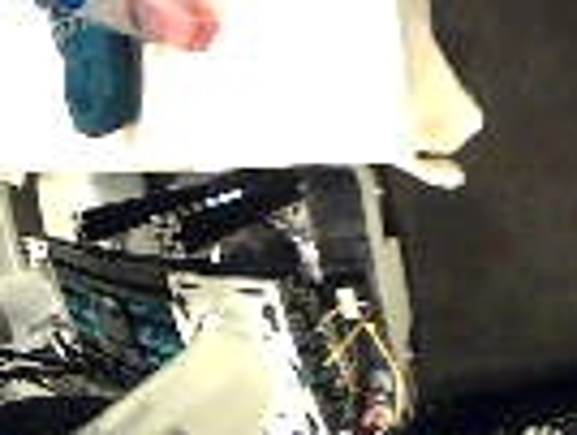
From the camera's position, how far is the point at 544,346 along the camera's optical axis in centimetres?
83.7

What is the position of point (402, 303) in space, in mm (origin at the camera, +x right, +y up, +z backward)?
(281, -241, -849)

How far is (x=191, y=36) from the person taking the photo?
308 mm

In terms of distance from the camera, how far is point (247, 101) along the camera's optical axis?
1.099 feet

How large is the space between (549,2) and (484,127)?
436 millimetres

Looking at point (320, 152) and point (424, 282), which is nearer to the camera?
point (320, 152)

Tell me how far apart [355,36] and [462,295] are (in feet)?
2.916

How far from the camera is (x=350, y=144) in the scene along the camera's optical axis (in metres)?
0.293

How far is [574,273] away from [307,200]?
32.08 inches

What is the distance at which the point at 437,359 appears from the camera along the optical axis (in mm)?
1008

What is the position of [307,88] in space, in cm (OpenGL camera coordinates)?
(1.3, 12.0, -29.9)

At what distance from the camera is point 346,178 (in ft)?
2.139

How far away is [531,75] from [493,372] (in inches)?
39.03

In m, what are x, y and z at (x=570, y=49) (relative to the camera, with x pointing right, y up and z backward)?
(0.746, 0.433, -0.553)

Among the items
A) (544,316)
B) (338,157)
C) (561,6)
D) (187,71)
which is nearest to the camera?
(338,157)

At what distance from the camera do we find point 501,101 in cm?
69.4

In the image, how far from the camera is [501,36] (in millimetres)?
641

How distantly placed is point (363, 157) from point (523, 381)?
1121mm

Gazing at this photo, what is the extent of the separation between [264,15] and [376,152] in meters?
0.185

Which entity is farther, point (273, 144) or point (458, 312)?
point (458, 312)

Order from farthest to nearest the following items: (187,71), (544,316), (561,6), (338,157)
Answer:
(544,316)
(561,6)
(187,71)
(338,157)

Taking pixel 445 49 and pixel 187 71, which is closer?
pixel 187 71

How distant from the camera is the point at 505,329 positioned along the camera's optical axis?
87.6cm
